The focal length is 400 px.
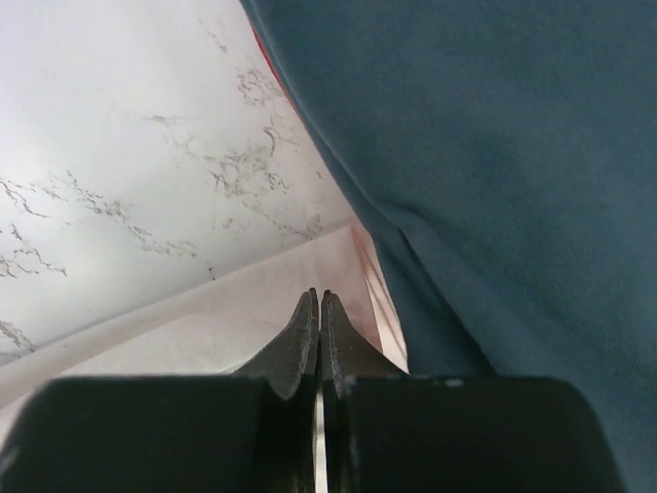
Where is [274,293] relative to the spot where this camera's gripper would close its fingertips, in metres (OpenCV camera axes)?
(-0.026, 0.004, 0.069)

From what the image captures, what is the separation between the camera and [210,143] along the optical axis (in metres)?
0.211

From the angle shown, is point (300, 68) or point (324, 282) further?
point (324, 282)

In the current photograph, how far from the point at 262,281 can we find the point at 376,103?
0.140 m

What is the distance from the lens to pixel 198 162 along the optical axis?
213 millimetres

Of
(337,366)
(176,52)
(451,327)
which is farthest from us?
(176,52)

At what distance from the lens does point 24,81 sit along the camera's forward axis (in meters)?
0.211

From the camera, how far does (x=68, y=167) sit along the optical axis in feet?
0.710

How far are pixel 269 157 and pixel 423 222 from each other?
0.125 m

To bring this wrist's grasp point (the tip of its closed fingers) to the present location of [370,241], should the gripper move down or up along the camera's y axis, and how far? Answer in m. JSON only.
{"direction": "up", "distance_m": 0.024}

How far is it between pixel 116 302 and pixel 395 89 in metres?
0.199

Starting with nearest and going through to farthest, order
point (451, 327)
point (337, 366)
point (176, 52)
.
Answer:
point (337, 366), point (451, 327), point (176, 52)

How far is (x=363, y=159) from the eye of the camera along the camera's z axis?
0.102m

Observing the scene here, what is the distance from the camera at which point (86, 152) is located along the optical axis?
0.215 metres

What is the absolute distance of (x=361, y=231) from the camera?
21.3 centimetres

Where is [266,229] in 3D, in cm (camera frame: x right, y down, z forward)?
(-3.2, -1.0, 21.6)

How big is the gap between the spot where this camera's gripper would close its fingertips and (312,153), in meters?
0.093

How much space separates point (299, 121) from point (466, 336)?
0.470ft

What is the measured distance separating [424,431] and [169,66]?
0.225m

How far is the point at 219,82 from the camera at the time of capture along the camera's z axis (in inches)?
8.15

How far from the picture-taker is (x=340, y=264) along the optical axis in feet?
0.701

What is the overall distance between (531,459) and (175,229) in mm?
214

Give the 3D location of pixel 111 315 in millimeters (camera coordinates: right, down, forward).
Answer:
(-122, 39, 226)

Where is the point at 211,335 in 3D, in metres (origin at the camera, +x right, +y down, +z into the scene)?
(-0.063, 0.048, 0.221)

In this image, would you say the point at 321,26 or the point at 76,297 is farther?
the point at 76,297

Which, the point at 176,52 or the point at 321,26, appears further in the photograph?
the point at 176,52

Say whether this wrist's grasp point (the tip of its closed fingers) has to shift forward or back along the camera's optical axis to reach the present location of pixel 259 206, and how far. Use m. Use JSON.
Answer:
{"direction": "forward", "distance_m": 0.066}
